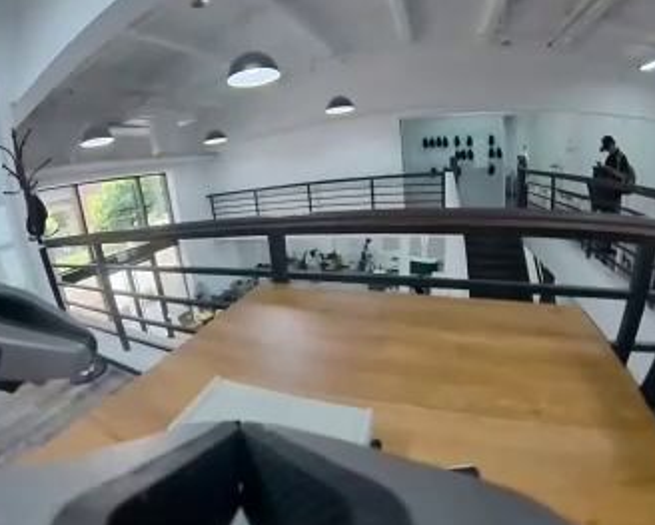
which farther pixel 214,326 or pixel 86,30 ... Pixel 86,30
pixel 202,18 camera depth ... 3.2m
pixel 16,46 observed depth ... 1.2m
d_depth(pixel 426,176, pixel 436,94) ... 0.8m
depth at pixel 448,24 ... 4.6m
